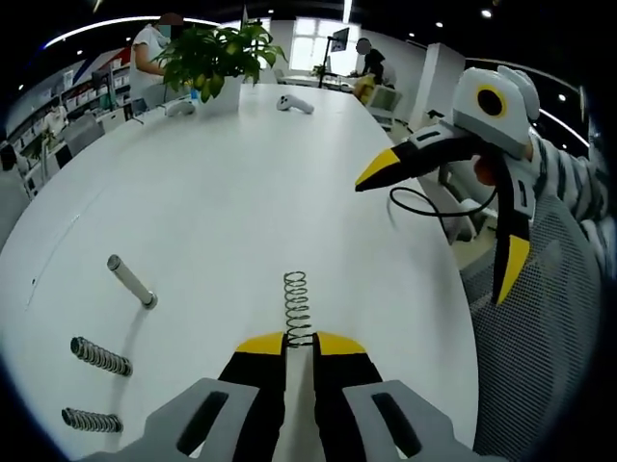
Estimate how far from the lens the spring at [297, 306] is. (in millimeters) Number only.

152

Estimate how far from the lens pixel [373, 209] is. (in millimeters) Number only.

249

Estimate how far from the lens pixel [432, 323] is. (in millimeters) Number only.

149

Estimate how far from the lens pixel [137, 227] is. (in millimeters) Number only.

183

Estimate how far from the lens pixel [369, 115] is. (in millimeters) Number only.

710

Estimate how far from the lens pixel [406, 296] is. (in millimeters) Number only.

167

